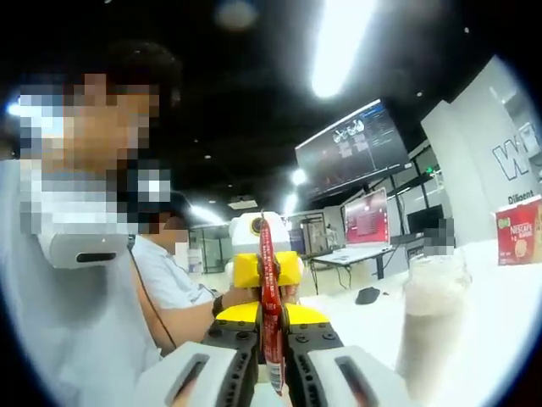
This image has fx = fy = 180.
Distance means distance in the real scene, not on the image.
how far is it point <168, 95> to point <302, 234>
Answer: 5.60 meters
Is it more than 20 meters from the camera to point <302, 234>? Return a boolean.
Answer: false
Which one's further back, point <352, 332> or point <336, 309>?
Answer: point <336, 309>
